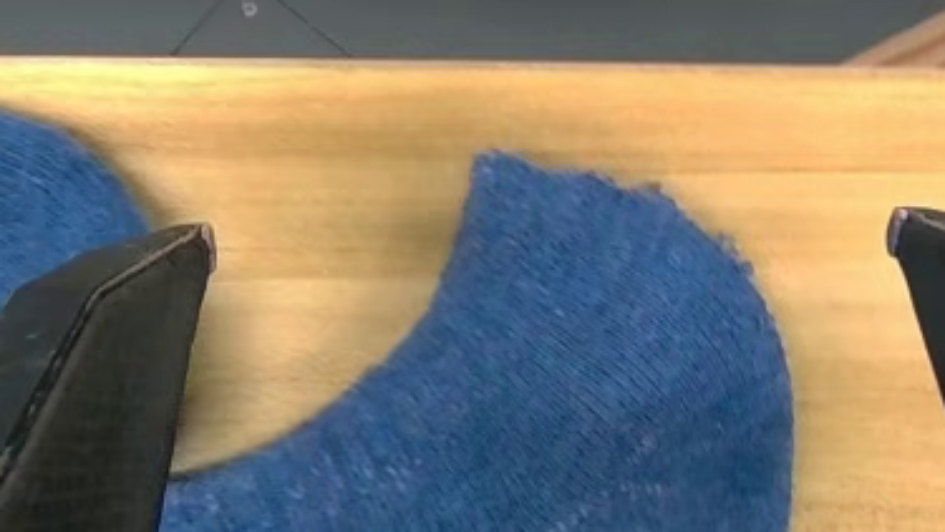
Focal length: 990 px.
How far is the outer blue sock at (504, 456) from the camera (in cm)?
14.8
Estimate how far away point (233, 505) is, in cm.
13.4
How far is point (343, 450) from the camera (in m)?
0.14
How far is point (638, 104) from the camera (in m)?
0.16
